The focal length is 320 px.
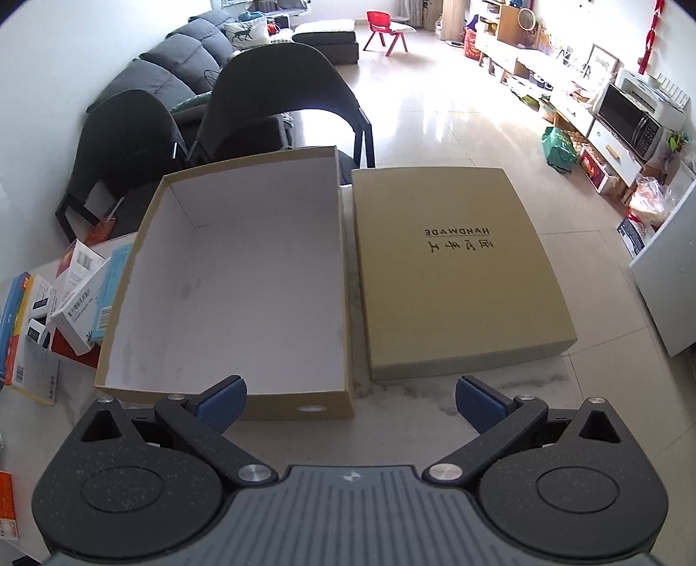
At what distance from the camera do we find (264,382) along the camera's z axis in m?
0.341

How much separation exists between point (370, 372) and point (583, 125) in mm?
2246

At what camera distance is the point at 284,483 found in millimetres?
54

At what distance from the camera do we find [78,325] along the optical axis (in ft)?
0.922

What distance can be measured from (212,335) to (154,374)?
0.291 ft

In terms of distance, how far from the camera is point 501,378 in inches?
13.07

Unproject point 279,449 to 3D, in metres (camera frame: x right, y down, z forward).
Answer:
(-0.073, 0.152, 0.307)

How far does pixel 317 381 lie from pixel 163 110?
3.274 feet

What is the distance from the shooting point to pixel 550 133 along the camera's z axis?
163.5 centimetres

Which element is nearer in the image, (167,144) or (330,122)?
(167,144)

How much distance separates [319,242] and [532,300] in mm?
278

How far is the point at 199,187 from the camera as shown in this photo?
389 mm

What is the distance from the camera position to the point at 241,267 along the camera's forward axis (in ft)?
1.359

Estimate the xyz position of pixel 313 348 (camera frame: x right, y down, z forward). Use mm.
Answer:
(-41, 51, 357)

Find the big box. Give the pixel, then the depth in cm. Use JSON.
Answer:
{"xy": [225, 284], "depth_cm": 40.3}

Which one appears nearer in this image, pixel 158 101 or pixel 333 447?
pixel 333 447

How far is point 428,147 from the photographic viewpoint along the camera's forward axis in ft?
5.629

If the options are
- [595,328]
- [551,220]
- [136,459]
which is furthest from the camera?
[551,220]
